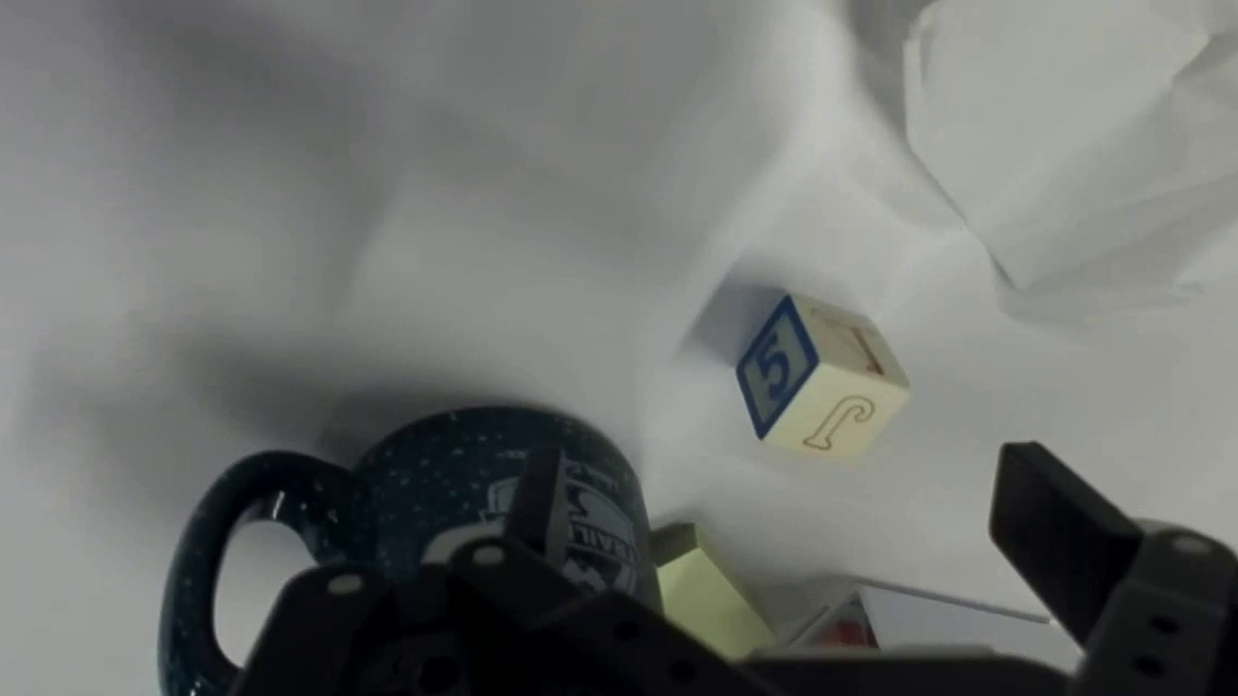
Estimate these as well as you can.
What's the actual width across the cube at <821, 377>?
44 mm or so.
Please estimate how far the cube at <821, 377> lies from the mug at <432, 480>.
103 mm
